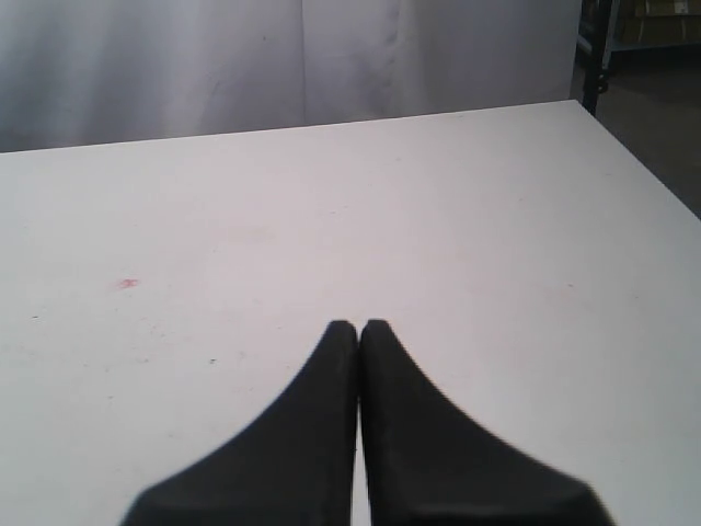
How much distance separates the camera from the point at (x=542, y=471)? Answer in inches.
Close to 2.4 in.

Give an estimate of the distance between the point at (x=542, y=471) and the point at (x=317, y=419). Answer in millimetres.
About 30 mm.

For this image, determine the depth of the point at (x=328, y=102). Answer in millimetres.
Maybe 723 mm.

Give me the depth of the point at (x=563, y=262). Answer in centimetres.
Approximately 42.3 cm.

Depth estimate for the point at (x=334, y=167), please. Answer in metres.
Its depth is about 0.573 m.

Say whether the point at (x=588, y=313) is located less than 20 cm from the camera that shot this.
No

